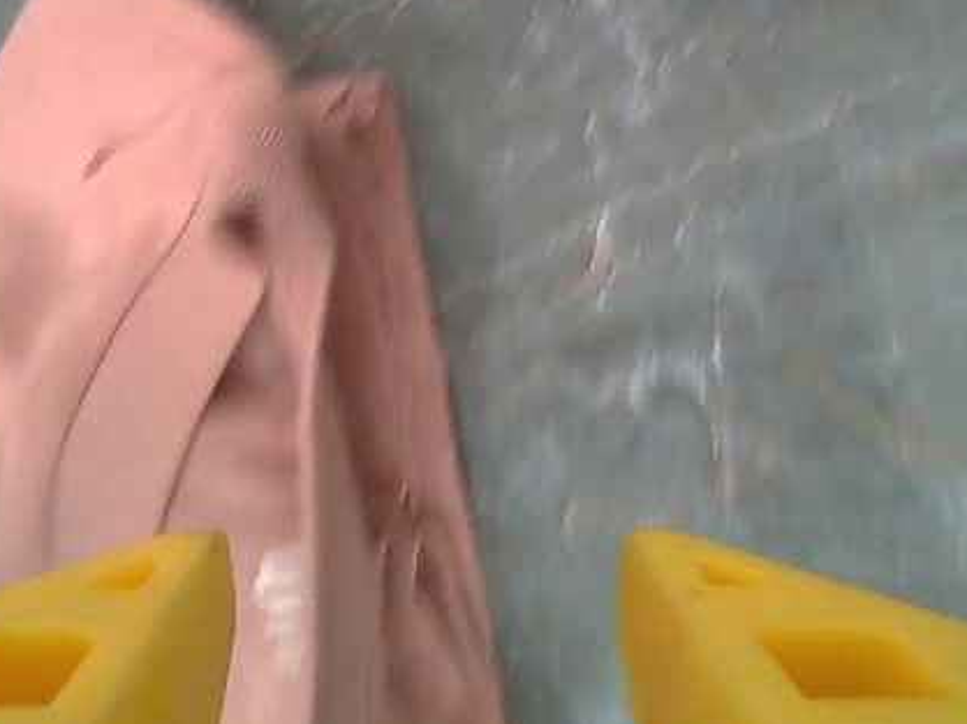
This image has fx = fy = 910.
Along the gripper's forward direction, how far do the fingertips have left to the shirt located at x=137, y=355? 81 mm
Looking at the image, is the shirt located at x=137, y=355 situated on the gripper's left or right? left
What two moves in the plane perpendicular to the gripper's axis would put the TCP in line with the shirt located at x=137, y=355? left: 56 mm, down: 28 mm
